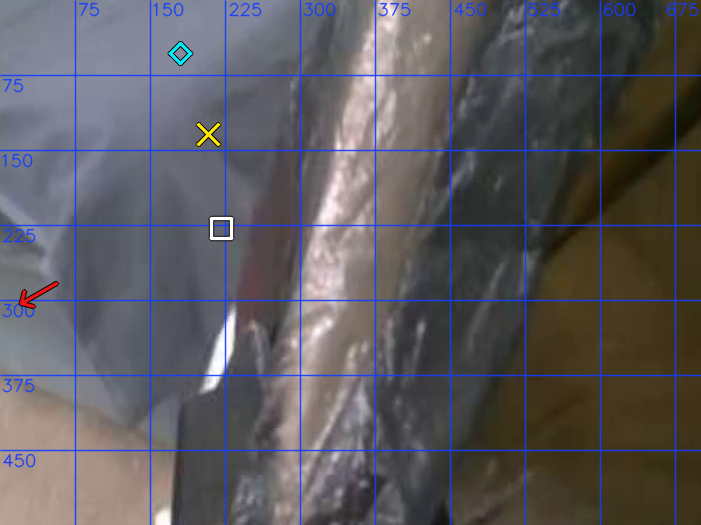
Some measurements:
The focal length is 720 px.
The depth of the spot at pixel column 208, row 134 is 60 centimeters.
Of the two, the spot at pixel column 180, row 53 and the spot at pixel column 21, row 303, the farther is the spot at pixel column 21, row 303.
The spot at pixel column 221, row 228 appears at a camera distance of 62 centimeters.
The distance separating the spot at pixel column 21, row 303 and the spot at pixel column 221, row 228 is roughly 28 centimeters.
